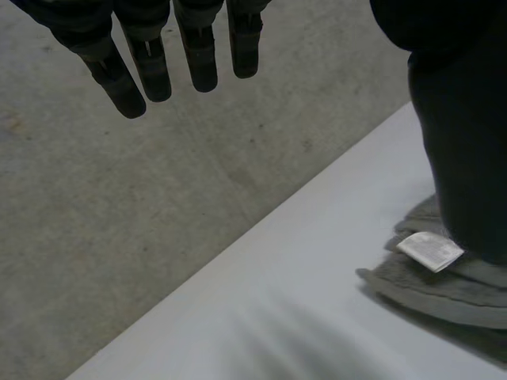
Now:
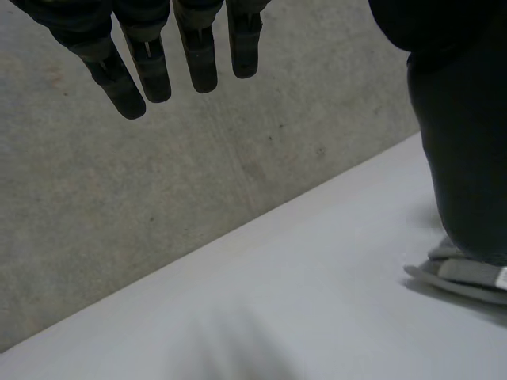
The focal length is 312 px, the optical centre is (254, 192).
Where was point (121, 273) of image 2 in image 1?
[125, 311]
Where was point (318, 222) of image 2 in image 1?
[316, 221]
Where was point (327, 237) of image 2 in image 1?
[328, 238]
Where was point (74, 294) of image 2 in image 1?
[80, 342]
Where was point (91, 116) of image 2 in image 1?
[61, 156]
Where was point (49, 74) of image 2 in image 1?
[7, 121]
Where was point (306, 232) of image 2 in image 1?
[306, 234]
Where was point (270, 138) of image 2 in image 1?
[252, 141]
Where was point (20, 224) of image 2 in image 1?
[9, 283]
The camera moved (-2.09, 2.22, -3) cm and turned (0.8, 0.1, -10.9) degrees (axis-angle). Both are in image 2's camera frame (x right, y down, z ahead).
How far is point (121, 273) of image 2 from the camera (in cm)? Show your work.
Same point in image 1: (125, 311)
Lens distortion: small
Without the rotation = (125, 311) rotated by (-0.8, -0.1, 10.9) degrees = (103, 289)
Parallax in x = 103 - 121 = -18 px
Pixels from centre = 103 - 254 = -151 px
Depth = (focal length * move right - pixels from centre * move ahead) / parallax = (312 * (-2.09) - (-151) * (-3)) / (-18) = (-652.08 - 453) / (-18) = -1105.08 / (-18) = 61.4 cm
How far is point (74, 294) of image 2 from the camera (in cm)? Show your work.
Same point in image 1: (80, 342)
Lens distortion: small
Without the rotation = (80, 342) rotated by (-0.8, -0.1, 10.9) degrees = (52, 311)
Parallax in x = 52 - 74 = -22 px
Pixels from centre = 52 - 254 = -202 px
Depth = (focal length * move right - pixels from centre * move ahead) / parallax = (312 * (-2.09) - (-202) * (-3)) / (-22) = (-652.08 - 606) / (-22) = -1258.08 / (-22) = 57.2 cm
